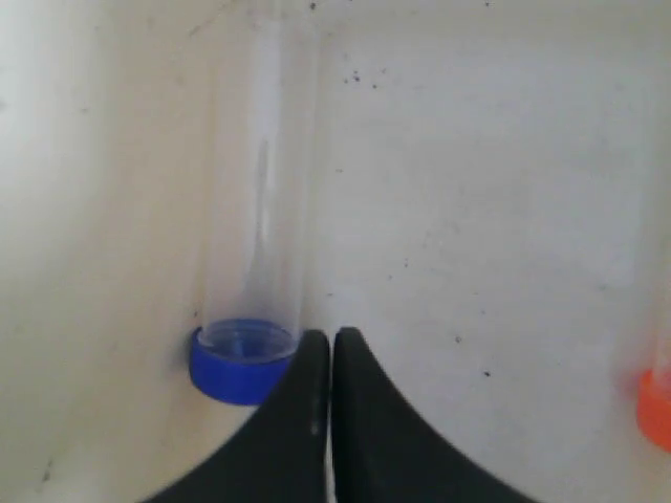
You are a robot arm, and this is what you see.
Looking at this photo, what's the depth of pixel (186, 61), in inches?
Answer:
Around 5.4 in.
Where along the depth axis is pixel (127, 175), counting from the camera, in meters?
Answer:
0.125 m, roughly.
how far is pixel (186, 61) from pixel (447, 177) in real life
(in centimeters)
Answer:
Best guess: 7.7 cm.
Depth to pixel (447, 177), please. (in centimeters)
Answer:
It's 14.4 cm away.
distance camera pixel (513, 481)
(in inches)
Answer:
Pixel (513, 481) sits about 6.0 in away.
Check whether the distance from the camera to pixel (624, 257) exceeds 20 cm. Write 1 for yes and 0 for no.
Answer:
0
